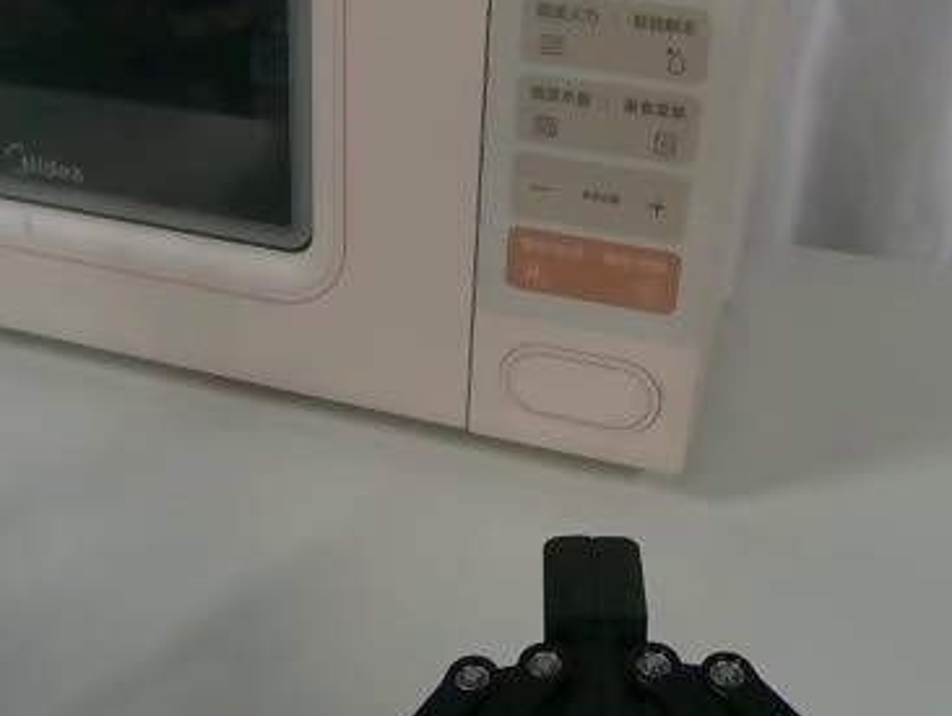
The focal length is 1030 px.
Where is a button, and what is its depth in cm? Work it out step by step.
Position in the image: (578, 386)
Edges: (504, 372), (659, 403)
Size in the image = √((659 − 504)² + (403 − 372)²) = 158 px
True size ≈ 5.6 cm
Depth = focal length × true size ÷ size in the image = 1030 × 5.6 ÷ 158 = 36.5 cm
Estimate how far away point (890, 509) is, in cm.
38.0
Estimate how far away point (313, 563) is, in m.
0.33
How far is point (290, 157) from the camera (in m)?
0.36
